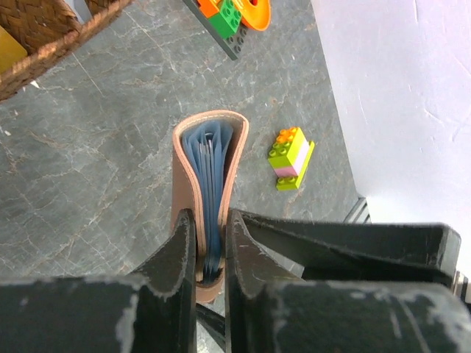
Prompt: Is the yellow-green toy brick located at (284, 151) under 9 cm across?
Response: yes

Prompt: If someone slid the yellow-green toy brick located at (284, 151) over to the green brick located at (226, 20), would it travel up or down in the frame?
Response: up

